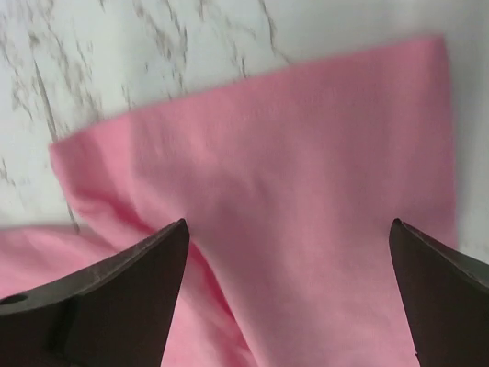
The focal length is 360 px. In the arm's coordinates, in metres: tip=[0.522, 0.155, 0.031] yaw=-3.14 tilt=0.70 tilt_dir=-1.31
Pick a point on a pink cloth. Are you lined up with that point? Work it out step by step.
Pink cloth: at (289, 169)
Spot straight below the gripper: (294, 220)
Error right in the picture ≈ -0.003 m
Error up in the picture ≈ 0.024 m
Picture right, in the arm's axes = (cos(yaw), sin(yaw)) = (cos(-3.14), sin(-3.14)) = (-1.000, -0.002)
Picture up, in the arm's axes = (-sin(yaw), cos(yaw)) = (0.002, -1.000)
Move = error right × picture right + error up × picture up = -0.003 × (-1.000, -0.002) + 0.024 × (0.002, -1.000) = (0.003, -0.024) m
Goal = tip + move = (0.522, 0.155) + (0.003, -0.024) = (0.525, 0.131) m
Distance to move = √(0.003² + (-0.024)²) = 0.024 m
Lined up (within 0.02 m)? 0.024 ≥ 0.02, so no
